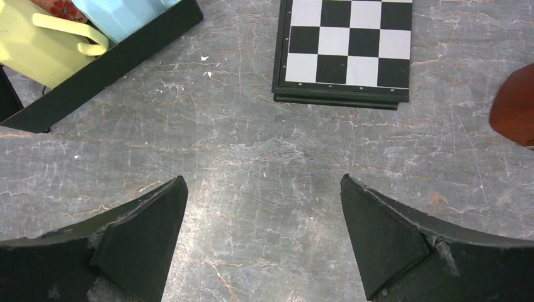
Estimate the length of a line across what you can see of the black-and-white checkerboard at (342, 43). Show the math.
True size: about 14.2 cm
Opposite edges: (288, 41), (410, 47)
Apparent size = sqrt((410 - 288)^2 + (47 - 41)^2) = 122 px
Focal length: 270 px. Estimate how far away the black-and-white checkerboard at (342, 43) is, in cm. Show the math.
Distance = focal length * true size / apparent size = 270 * 14.2 / 122 = 31.4 cm
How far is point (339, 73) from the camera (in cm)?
32.0
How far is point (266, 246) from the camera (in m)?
0.34
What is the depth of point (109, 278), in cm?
7.6
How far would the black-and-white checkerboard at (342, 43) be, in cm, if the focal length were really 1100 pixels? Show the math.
Distance = focal length * true size / apparent size = 1100 * 14.2 / 122 = 128.0 cm
